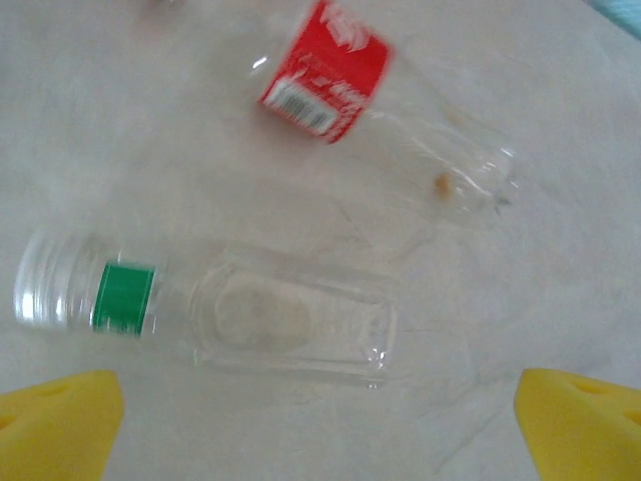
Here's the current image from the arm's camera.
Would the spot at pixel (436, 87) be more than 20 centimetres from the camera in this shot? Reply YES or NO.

YES

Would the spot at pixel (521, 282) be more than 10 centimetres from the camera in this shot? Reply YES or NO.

YES

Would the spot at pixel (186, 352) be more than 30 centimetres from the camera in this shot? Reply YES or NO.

NO

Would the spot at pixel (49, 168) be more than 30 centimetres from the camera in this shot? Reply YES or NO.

NO

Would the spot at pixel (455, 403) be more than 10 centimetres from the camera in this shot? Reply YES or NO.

YES

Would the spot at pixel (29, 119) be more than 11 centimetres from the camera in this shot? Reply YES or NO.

YES

